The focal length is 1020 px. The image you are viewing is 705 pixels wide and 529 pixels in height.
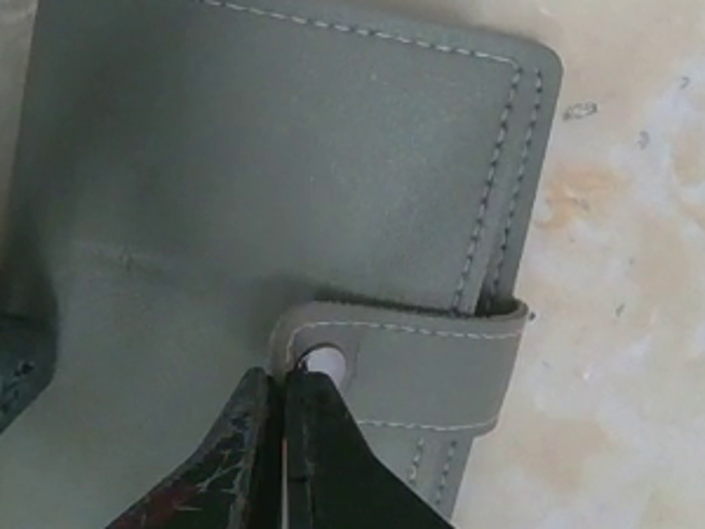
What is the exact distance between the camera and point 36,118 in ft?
0.500

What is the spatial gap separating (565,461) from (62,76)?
11.3 centimetres

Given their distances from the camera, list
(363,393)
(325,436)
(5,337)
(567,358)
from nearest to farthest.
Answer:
1. (325,436)
2. (5,337)
3. (363,393)
4. (567,358)

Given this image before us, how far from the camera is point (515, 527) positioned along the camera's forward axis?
193 mm

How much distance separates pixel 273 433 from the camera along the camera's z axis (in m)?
0.120

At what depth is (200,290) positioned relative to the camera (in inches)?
6.24

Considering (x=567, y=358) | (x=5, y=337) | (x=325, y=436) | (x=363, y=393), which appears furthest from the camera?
(x=567, y=358)

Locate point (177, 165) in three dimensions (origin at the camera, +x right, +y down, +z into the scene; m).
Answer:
(-0.027, -0.015, 0.153)

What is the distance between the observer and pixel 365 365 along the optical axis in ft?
0.526

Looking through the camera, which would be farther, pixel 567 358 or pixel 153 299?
pixel 567 358

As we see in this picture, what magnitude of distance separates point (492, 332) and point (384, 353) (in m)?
0.018

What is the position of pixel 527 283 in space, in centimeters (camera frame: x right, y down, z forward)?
(3.0, 0.3, 18.0)

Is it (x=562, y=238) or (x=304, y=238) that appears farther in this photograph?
(x=562, y=238)

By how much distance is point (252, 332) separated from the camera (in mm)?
161

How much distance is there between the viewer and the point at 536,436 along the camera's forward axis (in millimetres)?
188

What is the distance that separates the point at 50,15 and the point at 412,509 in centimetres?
9.5

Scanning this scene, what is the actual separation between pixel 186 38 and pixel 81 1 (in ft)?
0.054

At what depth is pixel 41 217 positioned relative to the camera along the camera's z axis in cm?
15.5

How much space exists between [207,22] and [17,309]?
0.177ft

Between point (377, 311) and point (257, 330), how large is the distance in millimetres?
19

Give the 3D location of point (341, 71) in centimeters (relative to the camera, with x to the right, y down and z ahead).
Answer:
(-0.2, -2.9, 15.1)

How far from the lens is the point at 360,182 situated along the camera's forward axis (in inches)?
6.13

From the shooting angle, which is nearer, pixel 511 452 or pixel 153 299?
pixel 153 299
